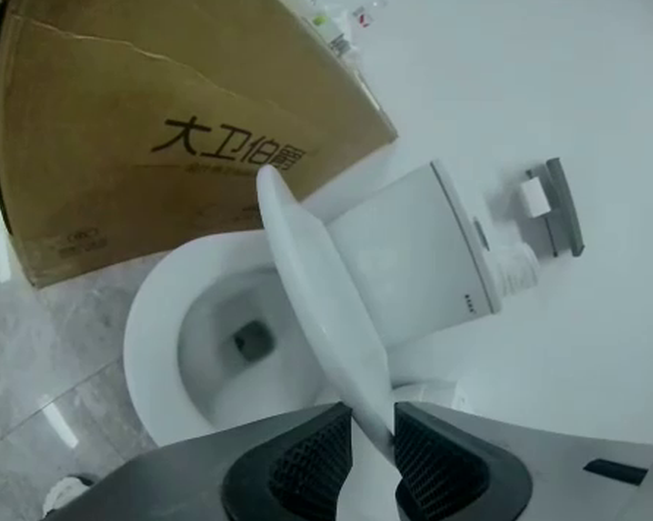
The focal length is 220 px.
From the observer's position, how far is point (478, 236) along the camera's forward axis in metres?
0.388

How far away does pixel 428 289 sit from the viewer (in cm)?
44.1

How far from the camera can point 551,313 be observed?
49.7 centimetres

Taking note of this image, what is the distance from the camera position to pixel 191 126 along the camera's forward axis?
0.303 metres

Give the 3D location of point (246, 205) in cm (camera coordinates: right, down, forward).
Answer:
(-23.5, -16.3, 65.4)

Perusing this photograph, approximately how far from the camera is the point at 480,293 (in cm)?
38.9

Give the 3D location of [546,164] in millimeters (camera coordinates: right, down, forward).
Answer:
(565, -289, 405)

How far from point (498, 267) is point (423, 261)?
0.543 feet

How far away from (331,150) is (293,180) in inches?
5.72

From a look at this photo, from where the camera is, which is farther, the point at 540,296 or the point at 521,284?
the point at 540,296

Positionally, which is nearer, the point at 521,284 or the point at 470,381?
the point at 521,284

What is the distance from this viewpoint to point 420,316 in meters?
0.457

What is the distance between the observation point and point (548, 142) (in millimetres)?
436

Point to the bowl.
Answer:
[210, 347]

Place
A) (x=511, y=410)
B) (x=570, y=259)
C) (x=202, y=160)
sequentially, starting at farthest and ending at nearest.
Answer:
1. (x=511, y=410)
2. (x=570, y=259)
3. (x=202, y=160)

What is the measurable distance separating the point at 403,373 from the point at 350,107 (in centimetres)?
91.0

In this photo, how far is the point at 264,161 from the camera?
0.499m

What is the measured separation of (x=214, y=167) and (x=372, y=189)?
1.604 feet
